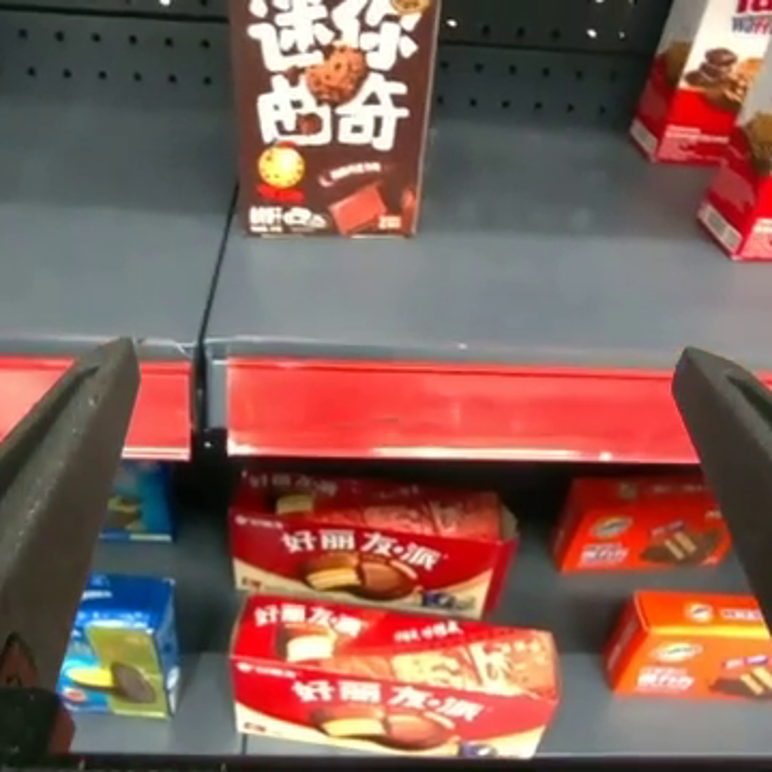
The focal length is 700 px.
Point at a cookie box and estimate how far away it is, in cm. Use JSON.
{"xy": [361, 678], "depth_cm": 48.2}
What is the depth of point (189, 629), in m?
0.608
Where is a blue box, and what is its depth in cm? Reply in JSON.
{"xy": [119, 674], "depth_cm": 51.0}
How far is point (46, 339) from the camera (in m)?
0.270
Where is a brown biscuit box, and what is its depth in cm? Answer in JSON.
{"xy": [333, 56], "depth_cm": 29.3}
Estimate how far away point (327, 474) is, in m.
0.613
